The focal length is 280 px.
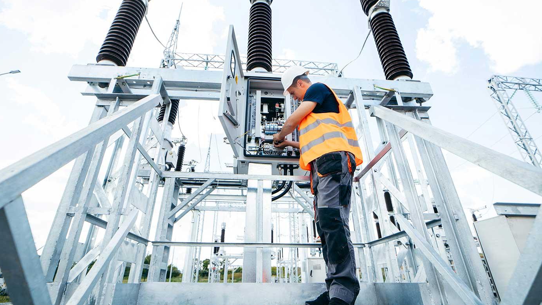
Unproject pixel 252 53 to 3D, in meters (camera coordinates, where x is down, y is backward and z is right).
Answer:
(-1.73, -4.84, -0.34)

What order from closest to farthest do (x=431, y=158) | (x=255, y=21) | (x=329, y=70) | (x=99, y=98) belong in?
(x=431, y=158), (x=99, y=98), (x=255, y=21), (x=329, y=70)

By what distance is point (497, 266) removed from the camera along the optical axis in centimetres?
334

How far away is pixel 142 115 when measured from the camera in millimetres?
2119

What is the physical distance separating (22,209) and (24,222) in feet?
0.13

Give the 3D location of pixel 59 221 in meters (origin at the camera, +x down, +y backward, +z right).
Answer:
(0.52, -2.03, -1.58)

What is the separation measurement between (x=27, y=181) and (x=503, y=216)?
14.9 feet

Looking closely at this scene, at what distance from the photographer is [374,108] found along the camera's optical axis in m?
2.65

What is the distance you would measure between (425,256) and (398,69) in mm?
3312

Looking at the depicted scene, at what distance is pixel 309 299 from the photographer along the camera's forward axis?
8.18 feet

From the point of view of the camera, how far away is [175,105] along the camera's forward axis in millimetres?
10689

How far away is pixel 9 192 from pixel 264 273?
11.1ft

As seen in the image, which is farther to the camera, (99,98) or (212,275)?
(212,275)

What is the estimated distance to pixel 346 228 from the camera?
2279 mm

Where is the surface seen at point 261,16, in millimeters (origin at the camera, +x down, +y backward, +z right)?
(-2636, -5365, -196)

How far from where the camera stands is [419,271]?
8.34 feet

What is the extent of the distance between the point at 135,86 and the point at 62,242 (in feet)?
6.94

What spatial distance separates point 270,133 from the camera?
163 inches

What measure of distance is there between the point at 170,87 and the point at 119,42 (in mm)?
1356

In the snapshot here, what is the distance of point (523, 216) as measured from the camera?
349 centimetres

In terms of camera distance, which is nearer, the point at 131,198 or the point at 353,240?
the point at 131,198

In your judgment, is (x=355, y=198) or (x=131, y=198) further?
(x=355, y=198)

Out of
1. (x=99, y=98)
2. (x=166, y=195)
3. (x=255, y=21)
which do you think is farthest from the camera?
(x=255, y=21)
